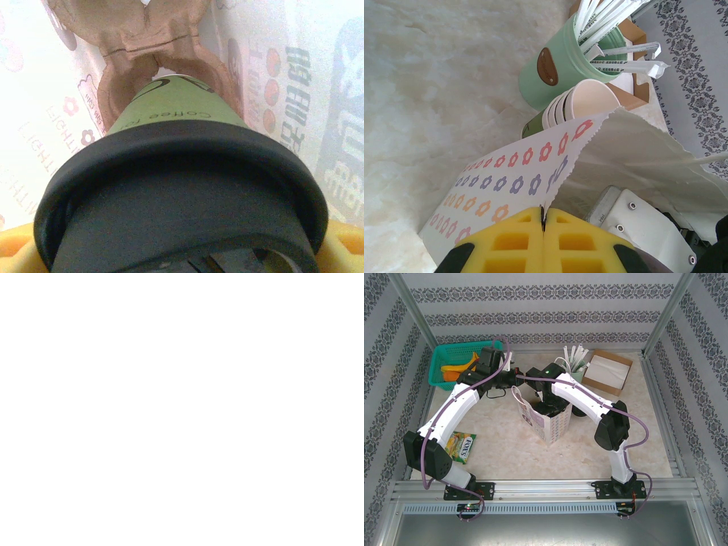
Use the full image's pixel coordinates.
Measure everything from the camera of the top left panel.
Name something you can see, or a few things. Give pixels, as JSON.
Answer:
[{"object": "cardboard carrier", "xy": [151, 39]}]

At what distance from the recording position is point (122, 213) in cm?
5.2

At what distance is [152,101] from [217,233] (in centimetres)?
6.2

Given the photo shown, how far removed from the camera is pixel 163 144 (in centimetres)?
5.5

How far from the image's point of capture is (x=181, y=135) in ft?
0.183

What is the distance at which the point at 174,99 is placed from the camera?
0.092 metres

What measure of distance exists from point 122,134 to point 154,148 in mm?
11

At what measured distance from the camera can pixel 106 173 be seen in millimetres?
62

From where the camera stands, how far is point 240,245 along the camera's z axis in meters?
0.049

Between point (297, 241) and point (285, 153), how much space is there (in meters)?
0.022

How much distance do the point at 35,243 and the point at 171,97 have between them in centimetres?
6.8

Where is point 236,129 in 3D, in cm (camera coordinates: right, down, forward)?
(1.5, -0.3, 6.1)

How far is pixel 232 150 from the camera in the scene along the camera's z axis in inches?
2.25

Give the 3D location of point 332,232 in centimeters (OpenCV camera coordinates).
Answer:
(4.8, 3.0, 7.1)

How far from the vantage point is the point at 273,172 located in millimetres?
65

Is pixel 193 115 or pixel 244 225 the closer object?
pixel 244 225

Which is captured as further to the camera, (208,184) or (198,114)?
(198,114)

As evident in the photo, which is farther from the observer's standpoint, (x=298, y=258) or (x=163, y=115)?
(x=163, y=115)
